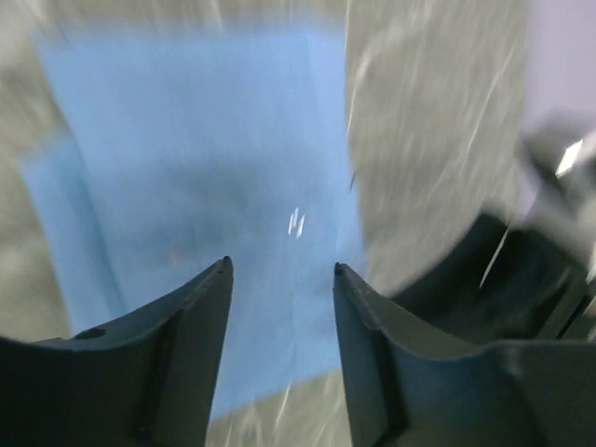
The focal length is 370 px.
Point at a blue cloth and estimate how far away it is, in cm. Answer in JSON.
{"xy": [208, 155], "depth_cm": 25.4}
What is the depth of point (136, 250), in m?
0.23
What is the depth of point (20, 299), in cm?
21.0
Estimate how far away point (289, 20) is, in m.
0.30
